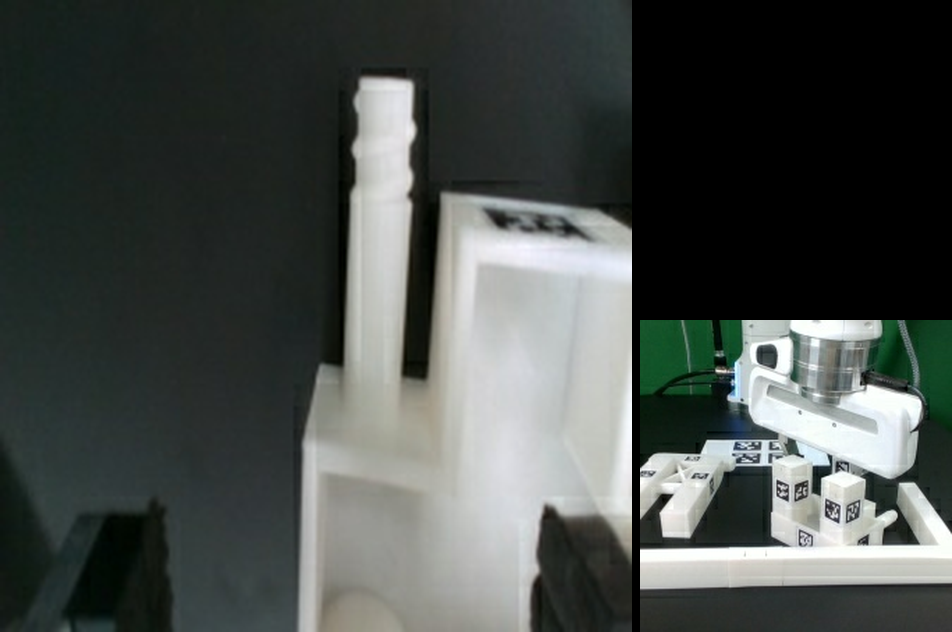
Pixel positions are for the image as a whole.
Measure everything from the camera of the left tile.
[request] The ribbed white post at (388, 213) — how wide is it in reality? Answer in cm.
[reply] 1.3 cm
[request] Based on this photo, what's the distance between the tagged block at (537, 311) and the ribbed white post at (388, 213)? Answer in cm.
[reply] 4.8 cm
